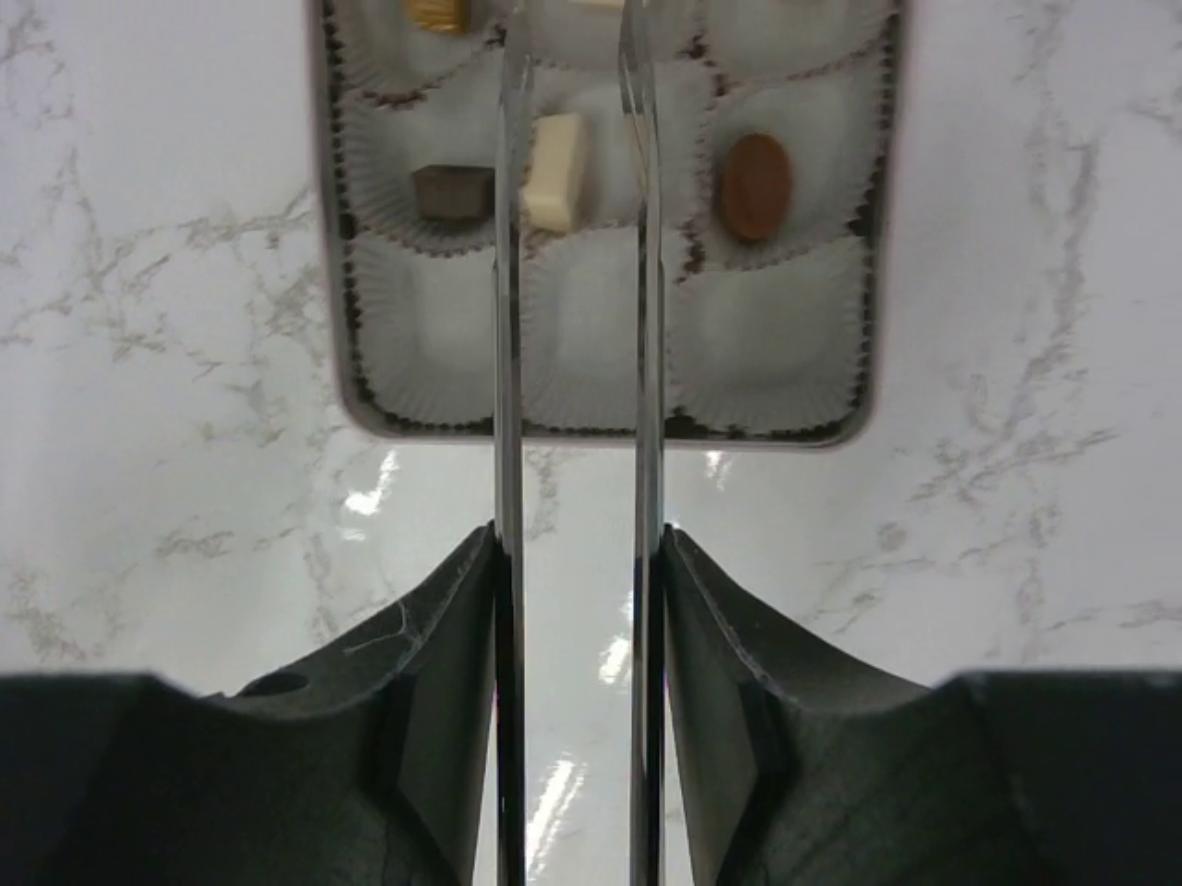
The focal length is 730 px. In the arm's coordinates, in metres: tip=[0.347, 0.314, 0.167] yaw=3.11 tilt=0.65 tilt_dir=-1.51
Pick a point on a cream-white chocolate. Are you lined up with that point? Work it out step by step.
Cream-white chocolate: at (551, 192)
Going straight down, the gripper lands at: (602, 439)
Gap right in the image ≈ -0.018 m
Gap up in the image ≈ 0.082 m
Image right, in the arm's axes = (cos(yaw), sin(yaw)) = (cos(3.11), sin(3.11)) = (-1.000, 0.032)
Image up, in the arm's axes = (-sin(yaw), cos(yaw)) = (-0.032, -1.000)
Move = gap right × image right + gap up × image up = -0.018 × (-1.000, 0.032) + 0.082 × (-0.032, -1.000) = (0.015, -0.083) m
Goal = tip + move = (0.347, 0.314) + (0.015, -0.083) = (0.362, 0.231) m
Length of the move = √(0.015² + (-0.083)²) = 0.084 m
Lined up (within 0.02 m)? 0.084 ≥ 0.02, so no
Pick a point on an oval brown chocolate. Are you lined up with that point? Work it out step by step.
Oval brown chocolate: at (758, 170)
Going straight down, the gripper lands at: (602, 439)
Gap right in the image ≈ 0.052 m
Gap up in the image ≈ 0.091 m
Image right, in the arm's axes = (cos(yaw), sin(yaw)) = (cos(3.11), sin(3.11)) = (-1.000, 0.032)
Image up, in the arm's axes = (-sin(yaw), cos(yaw)) = (-0.032, -1.000)
Move = gap right × image right + gap up × image up = 0.052 × (-1.000, 0.032) + 0.091 × (-0.032, -1.000) = (-0.055, -0.089) m
Goal = tip + move = (0.347, 0.314) + (-0.055, -0.089) = (0.292, 0.225) m
Length of the move = √((-0.055)² + (-0.089)²) = 0.105 m
Lined up (within 0.02 m)? 0.105 ≥ 0.02, so no
